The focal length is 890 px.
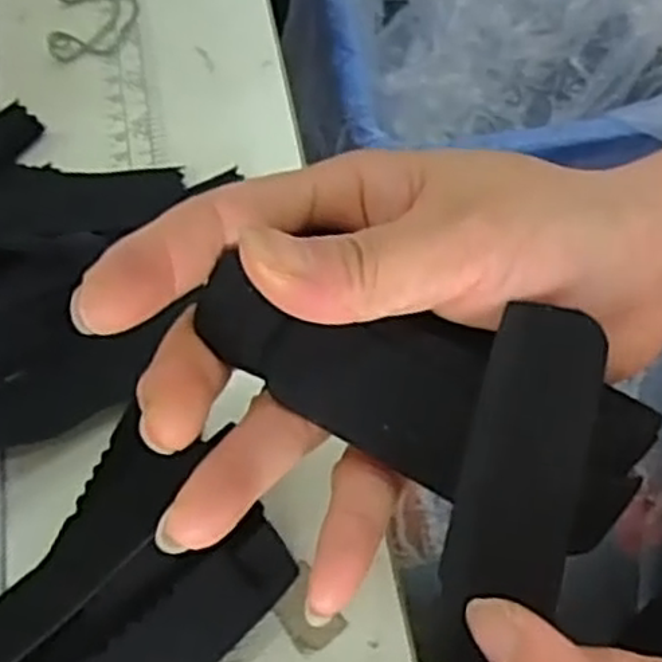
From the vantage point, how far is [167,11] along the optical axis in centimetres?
37.5

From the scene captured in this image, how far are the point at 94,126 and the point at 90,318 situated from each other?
0.625ft

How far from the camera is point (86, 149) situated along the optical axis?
347mm

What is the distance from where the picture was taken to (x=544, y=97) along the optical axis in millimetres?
611

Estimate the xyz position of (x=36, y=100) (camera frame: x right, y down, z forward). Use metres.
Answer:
(-0.115, -0.092, 0.360)

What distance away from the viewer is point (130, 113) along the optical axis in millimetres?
353

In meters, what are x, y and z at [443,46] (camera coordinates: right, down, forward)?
(0.077, -0.194, 0.590)

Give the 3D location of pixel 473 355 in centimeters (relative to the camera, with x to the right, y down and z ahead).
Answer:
(3.4, 0.6, 20.7)

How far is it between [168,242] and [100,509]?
0.108 meters

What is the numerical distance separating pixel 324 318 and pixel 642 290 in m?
0.083

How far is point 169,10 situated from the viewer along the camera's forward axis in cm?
37.5

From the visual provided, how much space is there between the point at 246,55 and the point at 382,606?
0.722 feet

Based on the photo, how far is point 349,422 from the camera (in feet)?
0.691

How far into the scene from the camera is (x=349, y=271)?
0.194 metres

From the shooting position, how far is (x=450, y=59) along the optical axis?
1.940 ft

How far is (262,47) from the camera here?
0.359 meters
